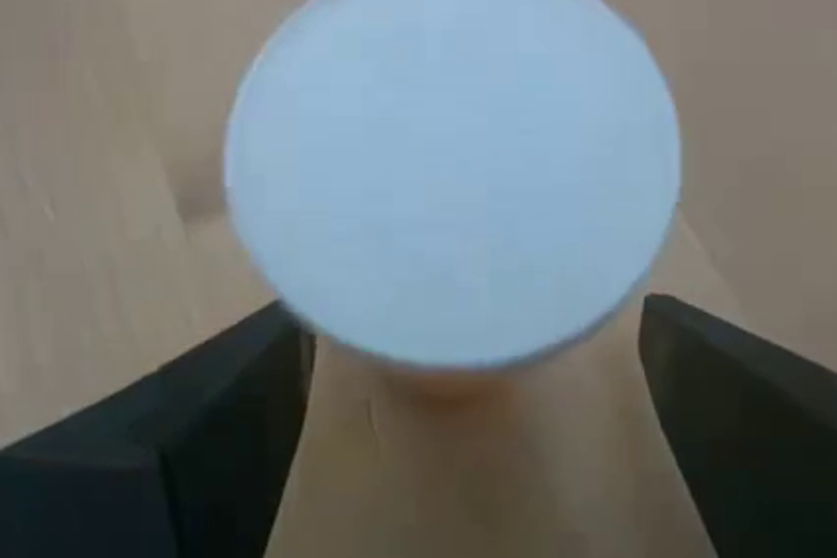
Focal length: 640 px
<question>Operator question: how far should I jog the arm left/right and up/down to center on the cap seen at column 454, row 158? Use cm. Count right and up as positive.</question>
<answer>[-0.7, +3.7]</answer>
